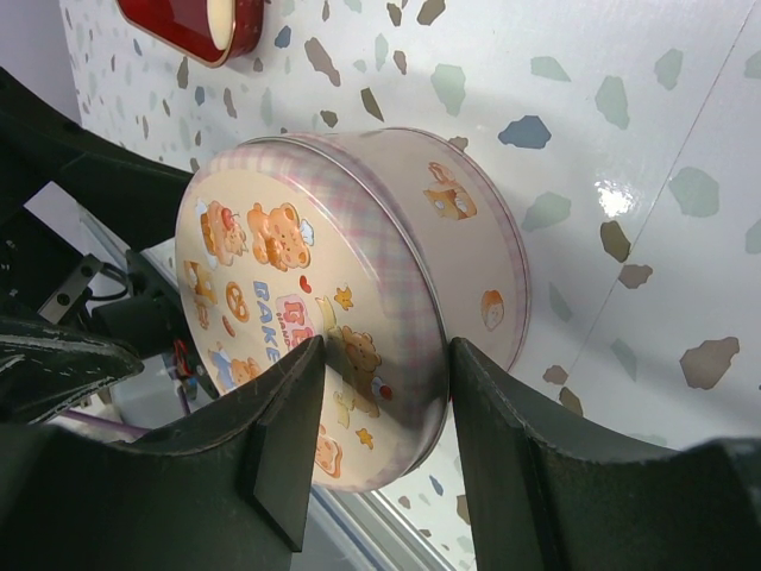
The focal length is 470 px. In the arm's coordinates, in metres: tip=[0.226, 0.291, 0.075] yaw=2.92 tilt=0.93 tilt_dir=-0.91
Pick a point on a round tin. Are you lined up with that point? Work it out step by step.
Round tin: pixel (373, 243)
Going straight down, the gripper lands at: (385, 349)
Offset right in the picture ≈ 0.004 m
Offset up in the picture ≈ 0.036 m
Picture right, in the arm's axes = (cos(yaw), sin(yaw)) = (cos(2.92), sin(2.92)) = (-0.976, 0.220)
Picture up, in the arm's axes = (-sin(yaw), cos(yaw)) = (-0.220, -0.976)
Move = offset right * picture right + offset up * picture up = 0.004 * (-0.976, 0.220) + 0.036 * (-0.220, -0.976) = (-0.012, -0.034) m
New position = tip + move = (0.226, 0.291) + (-0.012, -0.034) = (0.214, 0.257) m
Length of the move = sqrt((-0.012)^2 + (-0.034)^2) = 0.036 m
Lined up (within 0.02 m)? 0.036 >= 0.02, so no
